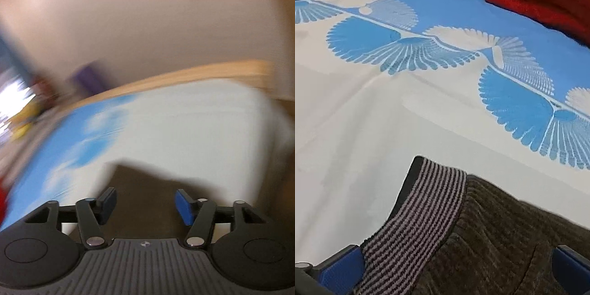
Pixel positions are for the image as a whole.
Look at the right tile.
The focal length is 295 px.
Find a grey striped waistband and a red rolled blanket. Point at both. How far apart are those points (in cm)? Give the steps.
Grey striped waistband: at (412, 229), depth ≈ 18.4 cm
Red rolled blanket: at (579, 0), depth ≈ 65.4 cm
Offset in the image plane ≈ 63.1 cm
Depth offset = 65.4 − 18.4 = 47.0 cm
Distance = √(offset in the image plane² + depth offset²) = √(63.1² + 47.0²) = 78.7 cm
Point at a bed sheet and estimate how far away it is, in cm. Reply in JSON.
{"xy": [330, 119], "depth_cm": 30.9}
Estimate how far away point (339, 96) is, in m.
0.336
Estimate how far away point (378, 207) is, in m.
0.259
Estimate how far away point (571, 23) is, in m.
0.724
